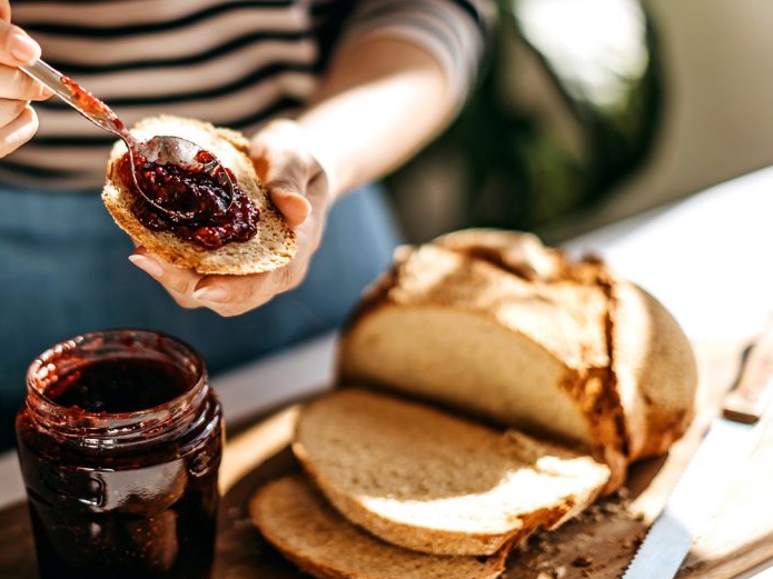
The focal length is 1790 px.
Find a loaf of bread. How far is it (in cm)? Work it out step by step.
Location: (525, 343)
Opposite edges: (365, 298), (692, 391)
Apparent size = √((692 - 365)² + (391 - 298)²) = 340 px
Physical size ≈ 14.5 cm
Distance from the camera = focal length × physical size / apparent size = 1790 × 14.5 / 340 = 76.3 cm
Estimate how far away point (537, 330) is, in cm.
75.0
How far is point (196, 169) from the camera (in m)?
0.70
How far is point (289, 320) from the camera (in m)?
0.89
